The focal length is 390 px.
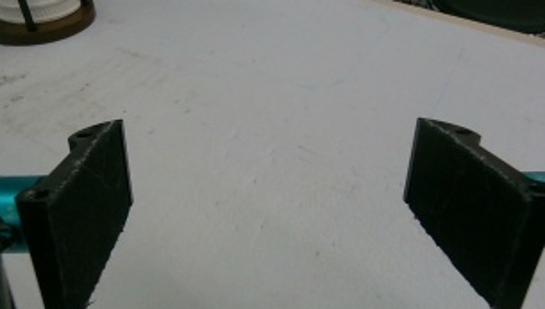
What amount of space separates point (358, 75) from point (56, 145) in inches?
9.16

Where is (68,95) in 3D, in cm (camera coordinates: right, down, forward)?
(-15.1, -4.4, 27.6)

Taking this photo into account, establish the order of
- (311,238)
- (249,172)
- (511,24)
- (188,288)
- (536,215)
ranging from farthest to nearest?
(511,24) → (249,172) → (311,238) → (188,288) → (536,215)

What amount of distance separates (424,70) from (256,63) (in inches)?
5.55

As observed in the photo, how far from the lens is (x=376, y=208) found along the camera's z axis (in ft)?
0.729

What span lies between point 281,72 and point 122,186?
0.760 ft

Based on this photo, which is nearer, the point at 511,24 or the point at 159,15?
the point at 159,15

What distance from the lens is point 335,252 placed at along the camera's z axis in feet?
0.648

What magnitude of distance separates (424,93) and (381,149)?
0.083 metres

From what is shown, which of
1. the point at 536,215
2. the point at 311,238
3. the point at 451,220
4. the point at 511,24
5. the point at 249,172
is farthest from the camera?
the point at 511,24

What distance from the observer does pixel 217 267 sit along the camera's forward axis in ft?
0.606

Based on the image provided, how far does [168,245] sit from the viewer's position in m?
0.191

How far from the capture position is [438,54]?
1.187ft

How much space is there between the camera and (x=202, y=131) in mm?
258

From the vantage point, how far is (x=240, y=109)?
0.279 metres

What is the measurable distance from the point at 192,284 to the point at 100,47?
0.246 metres

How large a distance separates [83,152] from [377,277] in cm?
15.2

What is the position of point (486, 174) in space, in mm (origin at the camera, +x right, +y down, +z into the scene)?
(45, 4, 87)

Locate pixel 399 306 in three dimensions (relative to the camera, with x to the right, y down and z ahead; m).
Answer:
(0.057, 0.069, 0.180)

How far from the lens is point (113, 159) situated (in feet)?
0.329

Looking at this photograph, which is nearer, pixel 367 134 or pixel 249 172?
pixel 249 172

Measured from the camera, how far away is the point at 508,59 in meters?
0.365

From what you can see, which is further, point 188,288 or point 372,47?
point 372,47
